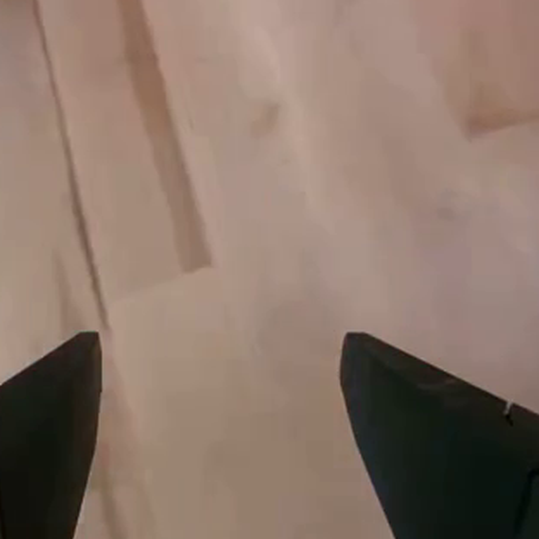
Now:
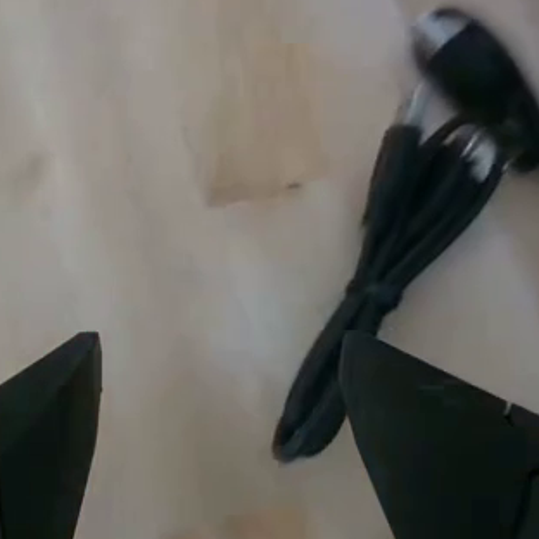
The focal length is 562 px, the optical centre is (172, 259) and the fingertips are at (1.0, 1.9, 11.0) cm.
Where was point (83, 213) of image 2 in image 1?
[326, 156]
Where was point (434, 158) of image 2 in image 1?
out of view
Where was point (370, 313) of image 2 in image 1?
out of view
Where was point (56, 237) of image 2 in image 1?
[298, 183]
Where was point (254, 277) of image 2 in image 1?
[525, 211]
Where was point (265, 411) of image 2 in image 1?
out of view
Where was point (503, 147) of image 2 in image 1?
out of view
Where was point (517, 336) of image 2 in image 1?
out of view
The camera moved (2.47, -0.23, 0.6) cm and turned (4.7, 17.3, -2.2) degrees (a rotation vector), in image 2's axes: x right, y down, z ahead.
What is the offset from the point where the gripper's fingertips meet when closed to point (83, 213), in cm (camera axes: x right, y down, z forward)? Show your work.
Match in image 1: (326, 156)
Lens distortion: small
With the camera's turn undone = (326, 156) rotated by (-4.7, -17.3, 2.2) degrees = (155, 209)
Shift in x = 155 - 83 = 72 px
Pixels from centre = 155 - 172 = -17 px
Depth = (focal length * move right - pixels from centre * move ahead) / shift = (562 * 2.47 - (-17) * 0.6) / 72 = (1388.14 - (-10.2)) / 72 = 1398.34 / 72 = 19.4 cm
Right of the camera = (x - centre x) * depth / focal length = (83 - 172) * 19.4 / 562 = -3.1 cm
Down from the camera = (y - centre y) * depth / focal length = (213 - 259) * 19.4 / 562 = -1.6 cm
Offset = (right, down, depth) - fingertips = (-3.1, -1.6, 19.4) - (1.0, 1.9, 11.0) = (-4.1, -3.5, 8.4) cm
Between the fingers? no
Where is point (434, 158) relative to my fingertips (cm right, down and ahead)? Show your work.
Match in image 1: out of view, so can't triangulate
Estimated depth: about 18.4 cm
Right of the camera = (x - centre x) * depth / focal length = (434 - 172) * 18.4 / 562 = 8.6 cm
Down from the camera = (y - centre y) * depth / focal length = (158 - 259) * 18.4 / 562 = -3.3 cm
Offset = (right, down, depth) - fingertips = (8.6, -3.3, 18.4) - (1.0, 1.9, 11.0) = (7.6, -5.2, 7.4) cm
Between the fingers? no
